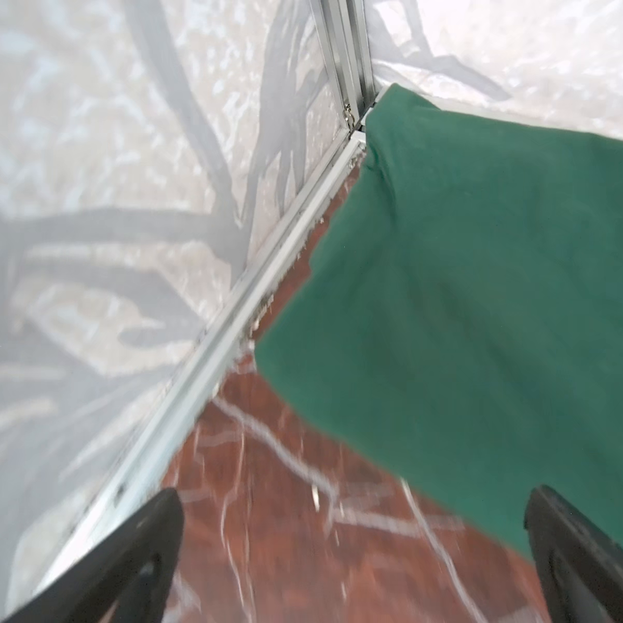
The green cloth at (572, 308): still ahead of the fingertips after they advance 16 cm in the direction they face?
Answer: no
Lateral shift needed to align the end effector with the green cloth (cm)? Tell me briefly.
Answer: Approximately 13 cm right.
